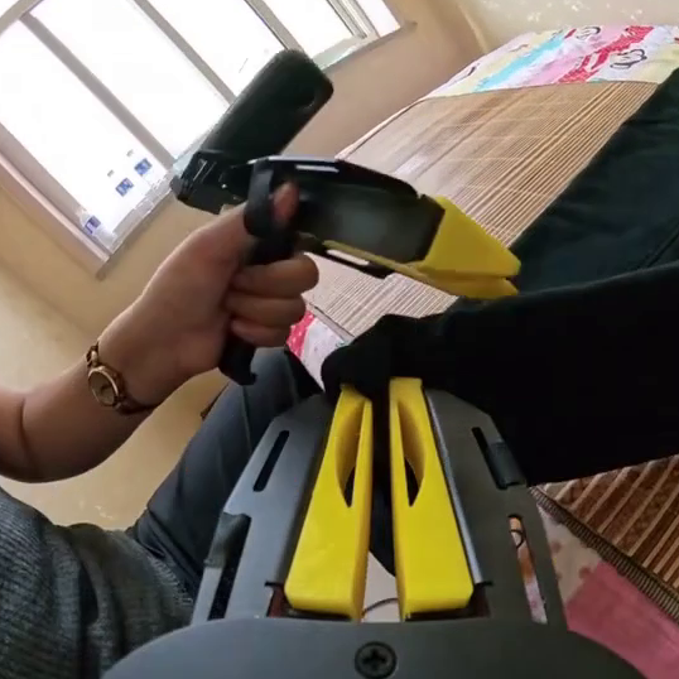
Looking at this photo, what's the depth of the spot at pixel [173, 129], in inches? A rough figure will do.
That's 59 inches.
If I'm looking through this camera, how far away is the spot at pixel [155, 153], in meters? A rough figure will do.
The camera is 1.50 meters from the spot at pixel [155, 153].
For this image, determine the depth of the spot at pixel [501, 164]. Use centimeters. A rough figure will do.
Approximately 56 centimeters.
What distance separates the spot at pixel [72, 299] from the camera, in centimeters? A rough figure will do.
The depth is 149 centimeters.
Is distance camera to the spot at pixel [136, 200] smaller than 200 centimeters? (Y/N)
Y
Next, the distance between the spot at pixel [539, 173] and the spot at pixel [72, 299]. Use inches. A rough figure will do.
~75 inches
